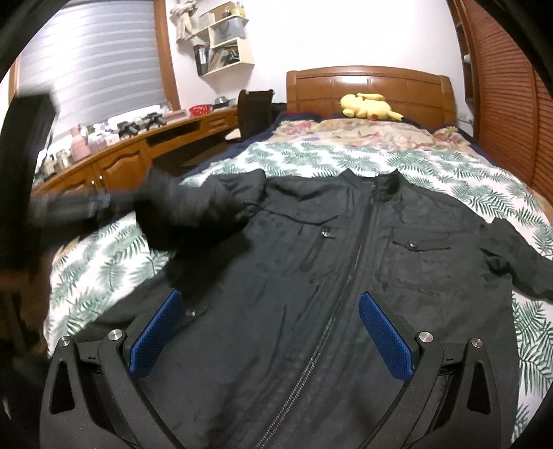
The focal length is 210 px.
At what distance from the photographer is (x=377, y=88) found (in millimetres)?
1236

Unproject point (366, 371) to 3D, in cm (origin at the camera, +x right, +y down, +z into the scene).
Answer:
(8.7, 12.8, 14.7)

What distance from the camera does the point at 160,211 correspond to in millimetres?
187

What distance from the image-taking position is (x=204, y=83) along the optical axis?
1789 millimetres

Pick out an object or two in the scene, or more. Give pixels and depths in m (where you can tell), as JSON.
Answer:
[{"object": "leaf-print bedspread", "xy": [432, 165], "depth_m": 0.528}, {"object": "yellow plush toy", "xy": [368, 105], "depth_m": 1.212}, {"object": "black jacket", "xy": [345, 276], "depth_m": 0.264}, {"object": "sleeve", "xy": [193, 214]}]

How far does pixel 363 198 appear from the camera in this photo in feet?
1.385

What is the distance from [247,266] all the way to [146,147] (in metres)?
1.212

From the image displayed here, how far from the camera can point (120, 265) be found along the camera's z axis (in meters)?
0.349

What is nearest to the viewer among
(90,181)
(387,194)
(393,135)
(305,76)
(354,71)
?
(387,194)

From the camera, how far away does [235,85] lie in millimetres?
1852

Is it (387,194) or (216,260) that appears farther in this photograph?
(387,194)

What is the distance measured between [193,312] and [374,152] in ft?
2.776

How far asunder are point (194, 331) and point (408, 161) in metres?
0.766

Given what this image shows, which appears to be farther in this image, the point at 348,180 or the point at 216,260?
the point at 348,180

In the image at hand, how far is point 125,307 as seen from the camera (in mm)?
221

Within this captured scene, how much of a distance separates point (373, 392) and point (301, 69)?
2.109 meters

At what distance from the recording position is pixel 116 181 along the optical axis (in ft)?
3.130

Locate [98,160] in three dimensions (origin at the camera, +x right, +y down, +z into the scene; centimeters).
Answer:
(-93.1, -37.5, 82.1)
